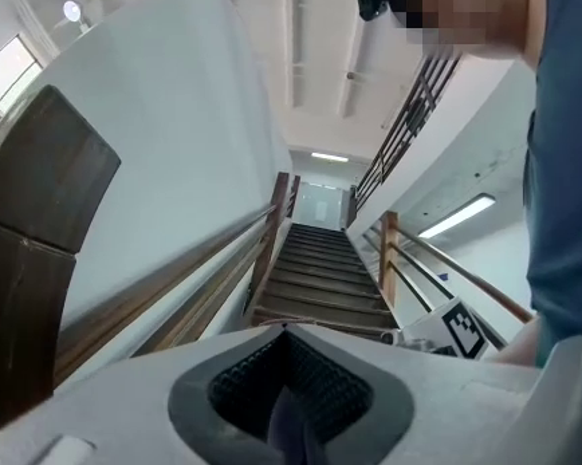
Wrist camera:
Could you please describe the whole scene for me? A flight of dark steps with wooden railings leads upward between pale walls in an indoor space with a high white ceiling and lit lamps. In the foreground is a light surface with a dark, textured, open-looking object on it, and a black-and-white square marker is visible to the right. Part of a person in blue clothing appears at the right edge.
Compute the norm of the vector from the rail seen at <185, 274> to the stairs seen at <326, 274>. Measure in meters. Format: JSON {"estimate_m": 1.89}
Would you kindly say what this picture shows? It shows an upward view of an indoor staircase with wooden railings, with a pale surface in the foreground and part of a person at the right.
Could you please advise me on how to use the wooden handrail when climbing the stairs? Hold it lightly but securely.
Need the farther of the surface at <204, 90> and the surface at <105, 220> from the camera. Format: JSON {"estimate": "surface at <204, 90>"}
